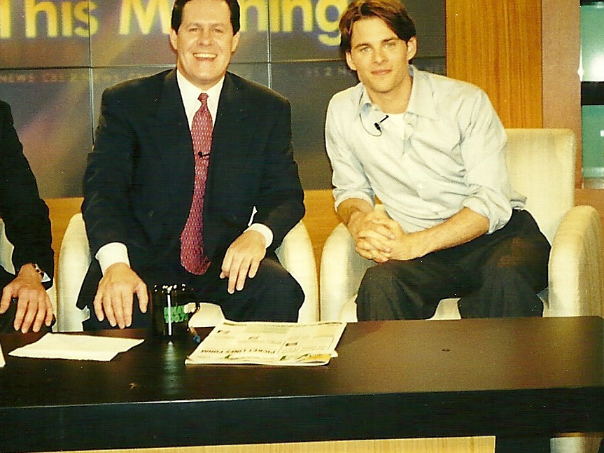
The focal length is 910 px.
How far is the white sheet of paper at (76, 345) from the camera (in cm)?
175.4
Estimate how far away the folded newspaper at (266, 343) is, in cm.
172.2
